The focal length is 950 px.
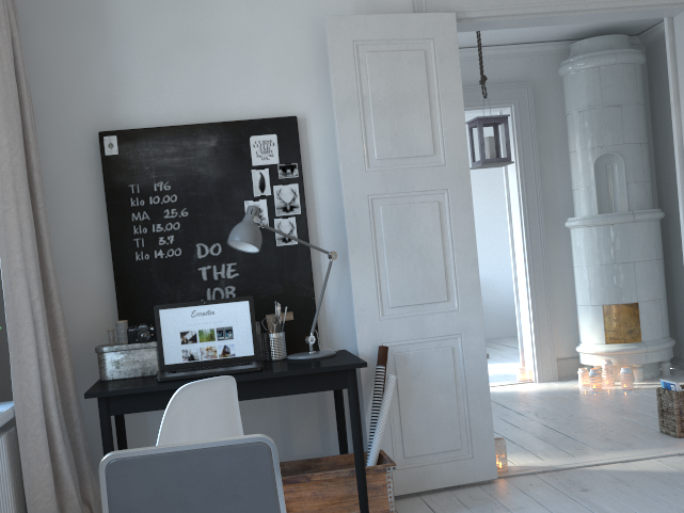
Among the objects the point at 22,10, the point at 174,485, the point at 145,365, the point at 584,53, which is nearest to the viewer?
the point at 174,485

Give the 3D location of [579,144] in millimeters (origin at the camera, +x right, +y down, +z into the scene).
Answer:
(1900, -891, 7651)

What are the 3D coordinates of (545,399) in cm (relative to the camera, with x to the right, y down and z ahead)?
(152, 107, 706)

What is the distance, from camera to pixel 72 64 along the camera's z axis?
454 cm

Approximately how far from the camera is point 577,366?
801 centimetres

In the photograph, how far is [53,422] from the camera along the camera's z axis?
381 centimetres

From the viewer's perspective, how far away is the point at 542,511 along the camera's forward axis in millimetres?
4142

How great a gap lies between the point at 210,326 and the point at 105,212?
83 cm

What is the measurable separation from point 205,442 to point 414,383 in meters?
2.48

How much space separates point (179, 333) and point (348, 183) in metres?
1.07

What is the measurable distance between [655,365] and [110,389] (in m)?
5.13

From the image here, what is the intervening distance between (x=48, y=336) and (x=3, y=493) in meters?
0.77

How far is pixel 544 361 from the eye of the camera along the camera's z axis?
26.0ft

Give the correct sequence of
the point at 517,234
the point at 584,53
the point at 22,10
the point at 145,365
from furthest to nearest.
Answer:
the point at 517,234 > the point at 584,53 > the point at 22,10 > the point at 145,365

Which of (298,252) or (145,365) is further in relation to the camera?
(298,252)

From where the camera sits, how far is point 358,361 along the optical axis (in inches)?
158

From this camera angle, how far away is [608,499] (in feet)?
13.9

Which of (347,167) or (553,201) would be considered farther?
(553,201)

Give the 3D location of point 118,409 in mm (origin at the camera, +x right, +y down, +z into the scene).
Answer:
(-914, 625, 3835)

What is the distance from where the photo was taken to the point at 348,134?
14.9 ft

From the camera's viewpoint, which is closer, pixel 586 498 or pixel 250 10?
pixel 586 498

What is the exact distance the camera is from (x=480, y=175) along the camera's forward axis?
12.0 meters

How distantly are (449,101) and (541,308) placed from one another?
363 centimetres
